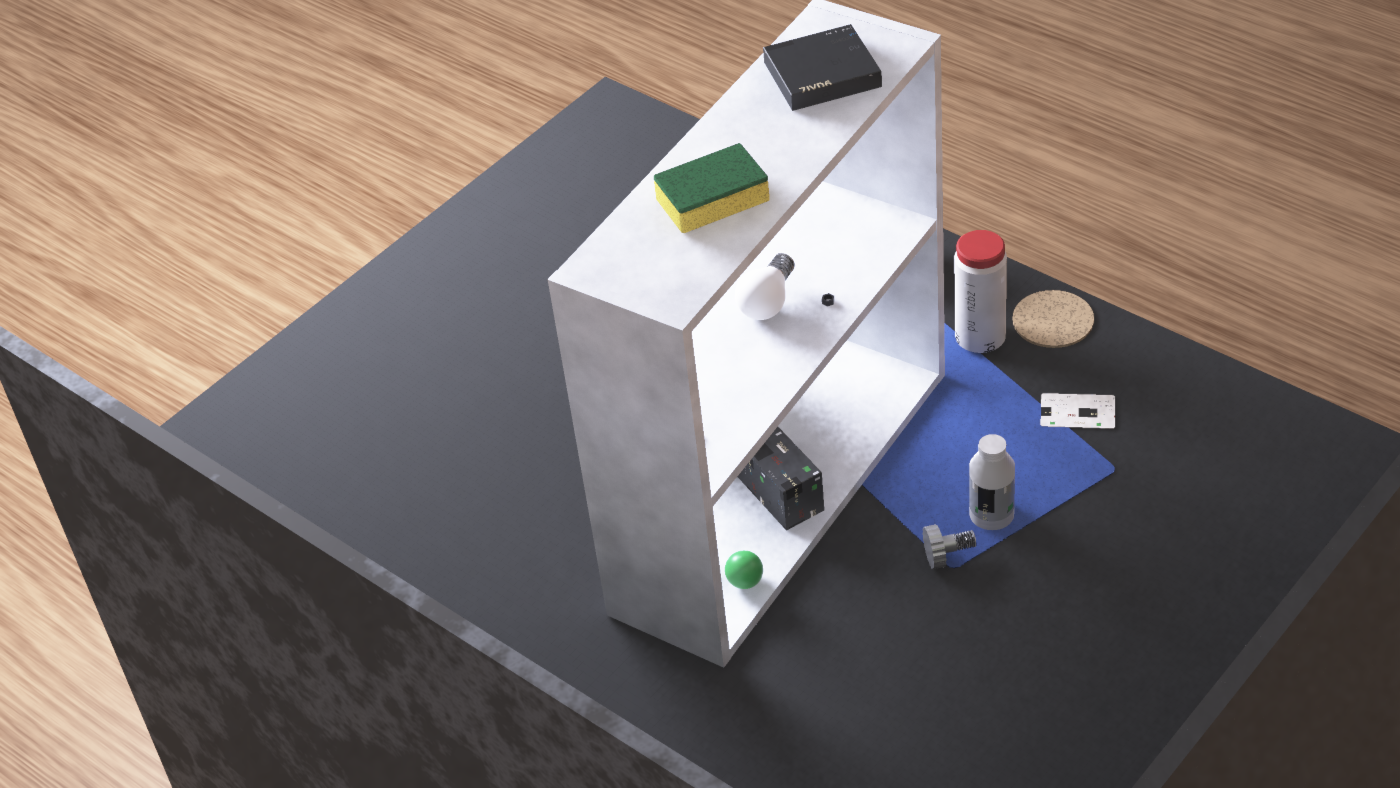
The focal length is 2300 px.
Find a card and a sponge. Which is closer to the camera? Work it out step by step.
Card: at (1078, 410), depth ≈ 270.1 cm
Sponge: at (711, 187), depth ≈ 221.4 cm
Compare the depths: 221.4 < 270.1
Closer to the camera: sponge
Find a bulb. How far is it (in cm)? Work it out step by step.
Position in the image: (764, 288)
Edges: (753, 318), (769, 263)
Size in pixels = √((769 - 753)² + (318 - 263)²) = 57 px
True size ≈ 6.3 cm
Depth = focal length × true size / size in pixels = 2300 × 6.3 / 57 = 254.2 cm
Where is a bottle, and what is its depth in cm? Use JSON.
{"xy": [992, 484], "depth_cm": 252.9}
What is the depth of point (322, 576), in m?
2.31
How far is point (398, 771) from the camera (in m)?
2.51
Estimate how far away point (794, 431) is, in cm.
269.7
